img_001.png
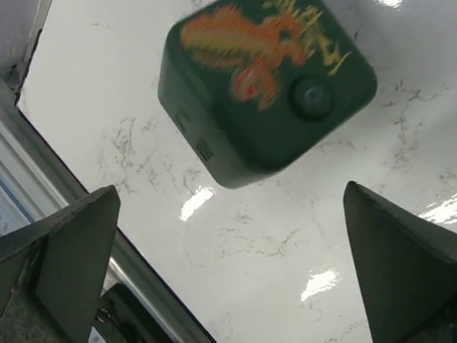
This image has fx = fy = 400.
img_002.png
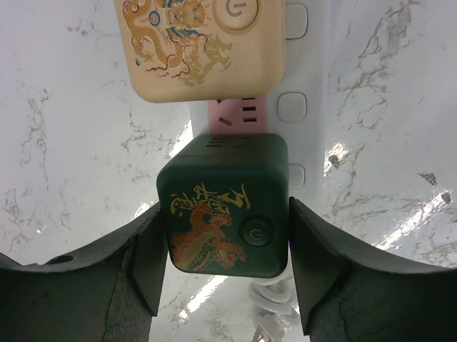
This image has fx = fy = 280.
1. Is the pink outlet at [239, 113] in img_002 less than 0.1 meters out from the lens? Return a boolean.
false
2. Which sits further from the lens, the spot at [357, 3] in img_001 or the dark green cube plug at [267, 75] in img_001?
the spot at [357, 3] in img_001
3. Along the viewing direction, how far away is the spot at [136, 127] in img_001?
roughly 0.249 meters
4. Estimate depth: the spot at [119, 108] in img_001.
roughly 0.251 meters
